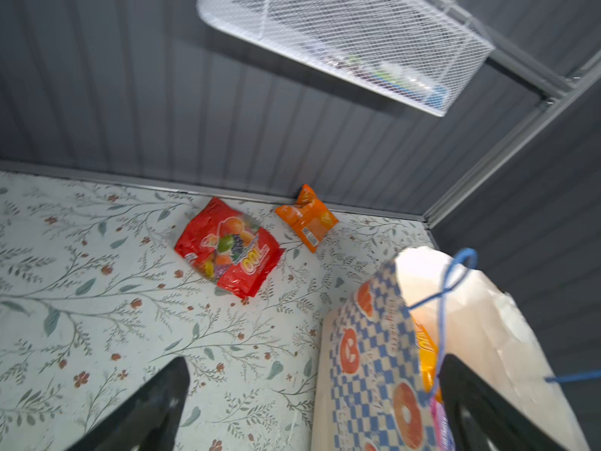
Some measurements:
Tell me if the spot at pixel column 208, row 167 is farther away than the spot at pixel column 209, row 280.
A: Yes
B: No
A
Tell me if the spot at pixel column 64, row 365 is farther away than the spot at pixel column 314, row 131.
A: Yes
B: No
B
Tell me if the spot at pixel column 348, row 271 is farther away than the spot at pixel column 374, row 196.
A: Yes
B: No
B
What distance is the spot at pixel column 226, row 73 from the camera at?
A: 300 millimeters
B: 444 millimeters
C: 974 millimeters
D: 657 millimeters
B
